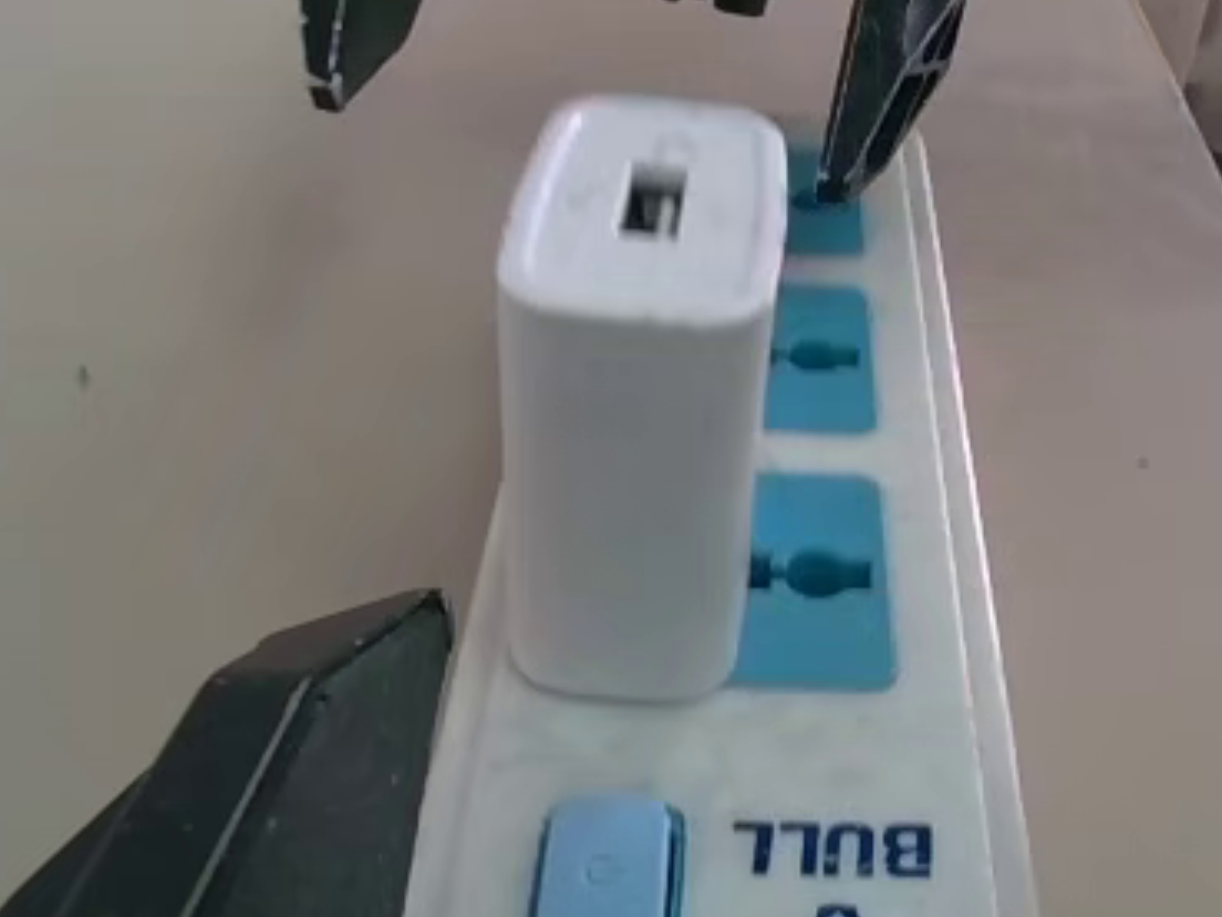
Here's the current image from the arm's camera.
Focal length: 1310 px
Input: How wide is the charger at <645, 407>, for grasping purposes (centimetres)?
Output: 2.3 centimetres.
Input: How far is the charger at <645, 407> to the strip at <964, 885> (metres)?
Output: 0.053 metres.
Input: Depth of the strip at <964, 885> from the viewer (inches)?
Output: 4.7 inches.
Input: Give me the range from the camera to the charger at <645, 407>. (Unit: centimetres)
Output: 11.1 centimetres.
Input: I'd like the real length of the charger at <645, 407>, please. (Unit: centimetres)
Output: 6.0 centimetres.
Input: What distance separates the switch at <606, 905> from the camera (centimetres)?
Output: 11.5 centimetres.
